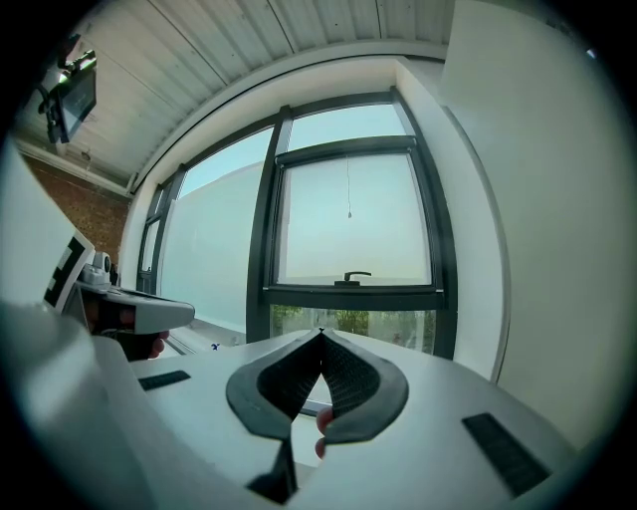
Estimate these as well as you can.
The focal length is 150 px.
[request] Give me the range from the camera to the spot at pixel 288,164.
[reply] The depth is 0.856 m.
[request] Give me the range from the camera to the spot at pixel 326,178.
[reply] The depth is 0.838 m.
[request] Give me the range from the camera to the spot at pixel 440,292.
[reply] The depth is 0.522 m.
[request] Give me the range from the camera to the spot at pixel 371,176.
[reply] The depth is 0.769 m.
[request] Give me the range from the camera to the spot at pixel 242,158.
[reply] The depth is 1.074 m.
